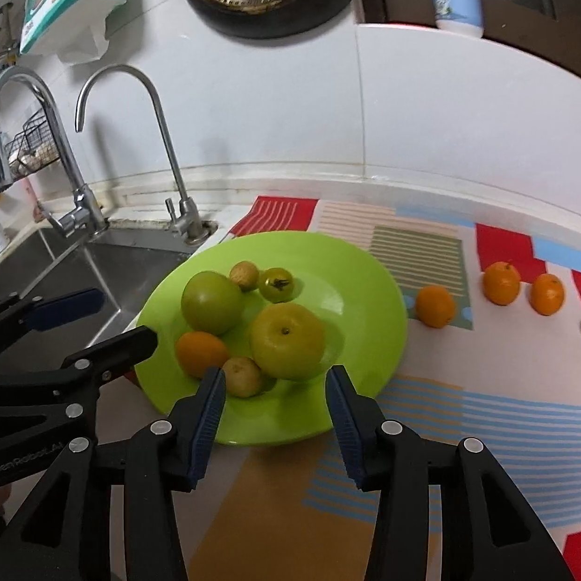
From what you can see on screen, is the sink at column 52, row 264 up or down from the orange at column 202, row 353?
Up.
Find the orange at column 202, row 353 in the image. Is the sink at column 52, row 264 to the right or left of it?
Left.
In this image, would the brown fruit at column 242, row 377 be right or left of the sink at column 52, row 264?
Right.
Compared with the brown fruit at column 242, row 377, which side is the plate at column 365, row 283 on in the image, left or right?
Right.
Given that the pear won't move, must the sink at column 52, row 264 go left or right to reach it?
Right.
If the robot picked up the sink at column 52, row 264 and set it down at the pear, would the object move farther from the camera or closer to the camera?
Closer.
